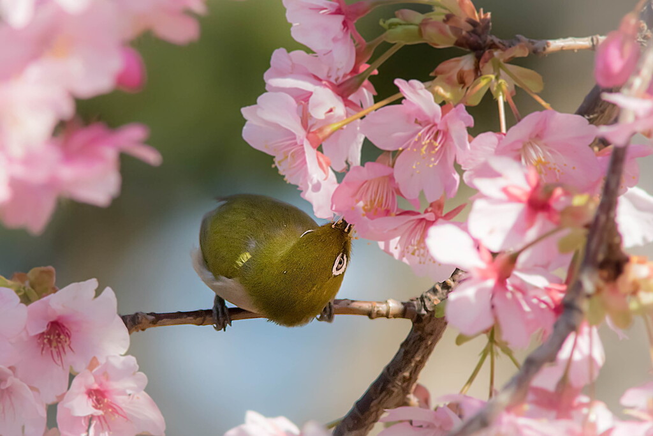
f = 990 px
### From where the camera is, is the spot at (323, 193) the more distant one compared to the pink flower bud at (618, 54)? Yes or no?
yes

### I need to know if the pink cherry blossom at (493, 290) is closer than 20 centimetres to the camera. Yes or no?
no

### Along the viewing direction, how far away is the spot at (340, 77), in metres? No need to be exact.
0.32 metres

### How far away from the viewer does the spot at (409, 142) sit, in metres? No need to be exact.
0.31 metres

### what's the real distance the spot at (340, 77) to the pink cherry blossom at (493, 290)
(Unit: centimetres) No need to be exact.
10 centimetres

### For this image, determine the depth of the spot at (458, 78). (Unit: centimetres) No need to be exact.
31 centimetres

